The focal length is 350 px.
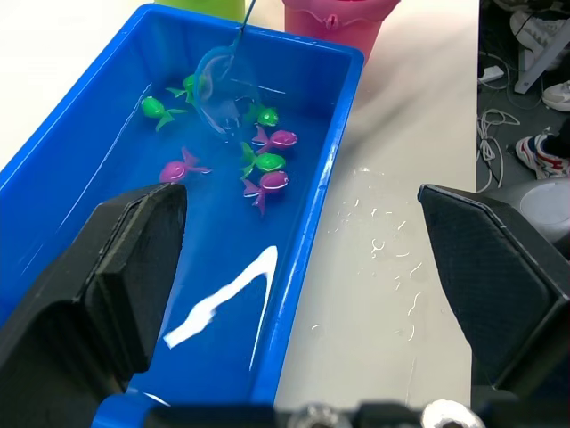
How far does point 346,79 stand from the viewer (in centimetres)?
26.1

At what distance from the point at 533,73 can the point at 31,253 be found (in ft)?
4.498

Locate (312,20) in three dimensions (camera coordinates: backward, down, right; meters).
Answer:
(-0.294, -0.162, 0.023)

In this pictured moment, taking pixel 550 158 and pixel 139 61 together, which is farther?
pixel 550 158

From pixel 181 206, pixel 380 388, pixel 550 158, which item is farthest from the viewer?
pixel 550 158

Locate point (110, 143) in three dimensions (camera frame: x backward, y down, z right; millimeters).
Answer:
(-272, -54, -136)

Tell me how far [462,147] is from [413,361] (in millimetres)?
216

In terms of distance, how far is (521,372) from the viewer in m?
0.064

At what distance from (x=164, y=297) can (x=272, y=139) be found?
224mm

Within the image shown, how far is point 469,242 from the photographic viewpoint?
7.6 cm

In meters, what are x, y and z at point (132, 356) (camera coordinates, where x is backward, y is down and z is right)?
(-0.067, 0.028, -0.030)

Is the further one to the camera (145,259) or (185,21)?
(185,21)

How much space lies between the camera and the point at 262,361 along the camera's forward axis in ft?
0.552

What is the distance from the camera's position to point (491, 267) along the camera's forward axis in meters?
0.069

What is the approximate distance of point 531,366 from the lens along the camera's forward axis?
6.3 cm

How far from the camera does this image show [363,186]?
31.6 centimetres

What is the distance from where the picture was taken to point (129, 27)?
0.272m

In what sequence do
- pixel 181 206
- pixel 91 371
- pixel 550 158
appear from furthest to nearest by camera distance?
1. pixel 550 158
2. pixel 181 206
3. pixel 91 371

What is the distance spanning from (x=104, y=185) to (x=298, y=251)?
172 millimetres

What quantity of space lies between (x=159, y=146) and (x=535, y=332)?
0.969 ft

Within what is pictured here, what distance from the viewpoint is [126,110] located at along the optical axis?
0.281m

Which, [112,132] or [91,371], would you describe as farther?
[112,132]

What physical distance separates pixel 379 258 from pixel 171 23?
0.844 ft
